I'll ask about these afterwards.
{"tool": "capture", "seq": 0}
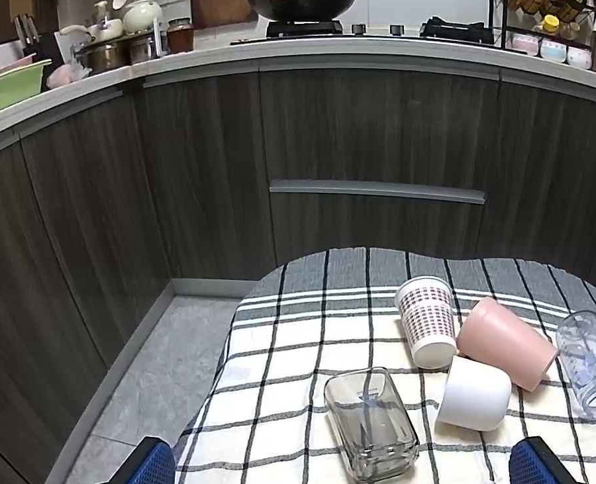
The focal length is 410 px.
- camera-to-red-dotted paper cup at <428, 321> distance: 42.5 cm
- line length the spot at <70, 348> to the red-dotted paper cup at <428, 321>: 83.7 cm
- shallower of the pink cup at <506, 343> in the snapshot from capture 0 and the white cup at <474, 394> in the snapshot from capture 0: the white cup
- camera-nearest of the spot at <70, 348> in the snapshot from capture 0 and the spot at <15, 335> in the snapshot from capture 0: the spot at <15, 335> in the snapshot from capture 0
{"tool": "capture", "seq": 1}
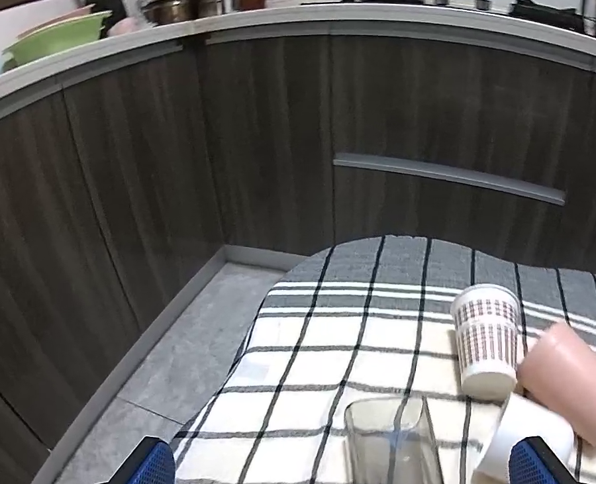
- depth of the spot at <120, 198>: 89.1 cm
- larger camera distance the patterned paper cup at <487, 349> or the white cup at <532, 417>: the patterned paper cup
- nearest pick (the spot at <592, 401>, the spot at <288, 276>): the spot at <592, 401>
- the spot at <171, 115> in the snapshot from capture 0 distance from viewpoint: 108.6 cm
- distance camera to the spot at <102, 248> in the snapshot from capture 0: 100.0 cm
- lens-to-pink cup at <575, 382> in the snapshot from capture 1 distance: 27.0 cm
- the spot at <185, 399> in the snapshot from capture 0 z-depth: 101.7 cm
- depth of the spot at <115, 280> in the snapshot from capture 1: 90.9 cm
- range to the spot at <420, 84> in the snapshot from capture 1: 85.8 cm
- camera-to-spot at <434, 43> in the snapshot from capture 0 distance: 84.2 cm
